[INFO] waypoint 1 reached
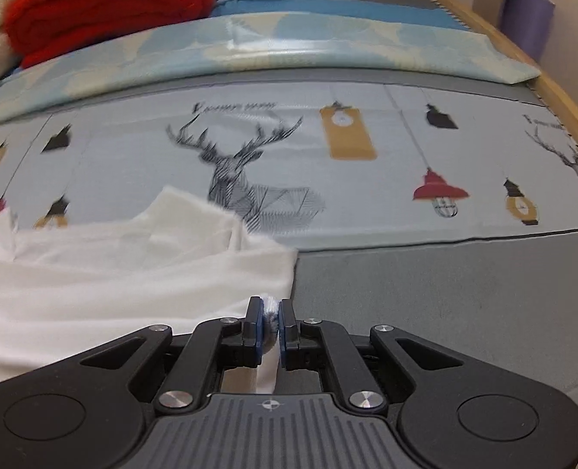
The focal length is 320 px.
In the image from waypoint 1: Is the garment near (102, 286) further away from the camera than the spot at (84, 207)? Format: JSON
{"value": false}

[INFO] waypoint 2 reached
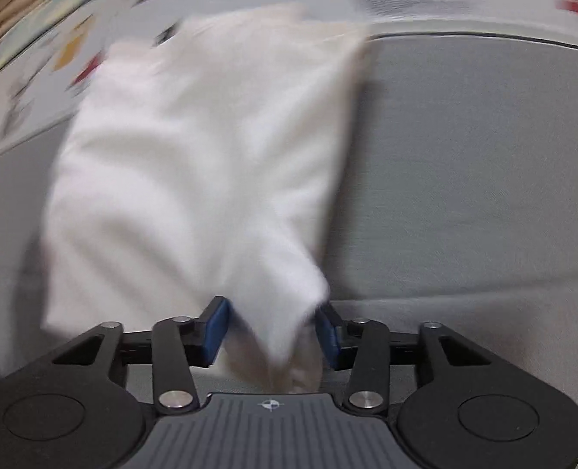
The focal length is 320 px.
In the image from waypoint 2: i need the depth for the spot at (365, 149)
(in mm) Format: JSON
{"value_mm": 208}

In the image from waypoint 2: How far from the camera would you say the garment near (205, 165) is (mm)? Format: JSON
{"value_mm": 178}

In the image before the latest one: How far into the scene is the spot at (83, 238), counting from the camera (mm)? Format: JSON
{"value_mm": 303}

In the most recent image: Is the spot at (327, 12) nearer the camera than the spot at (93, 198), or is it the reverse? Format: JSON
{"value": "spot at (93, 198)"}

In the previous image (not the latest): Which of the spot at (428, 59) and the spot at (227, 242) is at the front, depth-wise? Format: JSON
{"value": "spot at (227, 242)"}

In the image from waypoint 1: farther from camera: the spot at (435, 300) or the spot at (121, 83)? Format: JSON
{"value": "spot at (121, 83)"}

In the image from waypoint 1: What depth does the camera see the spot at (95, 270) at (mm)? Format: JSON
{"value_mm": 282}

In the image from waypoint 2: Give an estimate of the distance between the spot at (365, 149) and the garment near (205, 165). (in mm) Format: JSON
{"value_mm": 105}

